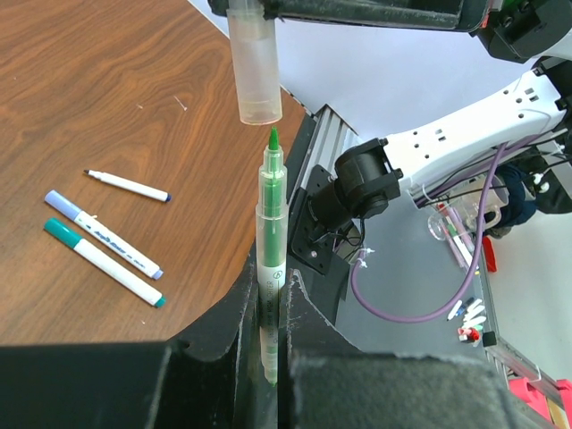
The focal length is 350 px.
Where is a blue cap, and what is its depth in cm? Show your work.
Location: (54, 198)
Edge pixels: (47, 193), (77, 216)
Apparent span = √((77 - 47)² + (216 - 193)²) = 38 px
Actual span ≈ 3.1 cm
Depth = focal length × actual span / apparent span = 350 × 3.1 / 38 = 28.6 cm
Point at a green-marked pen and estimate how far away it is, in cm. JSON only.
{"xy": [273, 207], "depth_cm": 10.0}
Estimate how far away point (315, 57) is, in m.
0.672
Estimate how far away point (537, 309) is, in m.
2.157
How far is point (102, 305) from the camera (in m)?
0.301
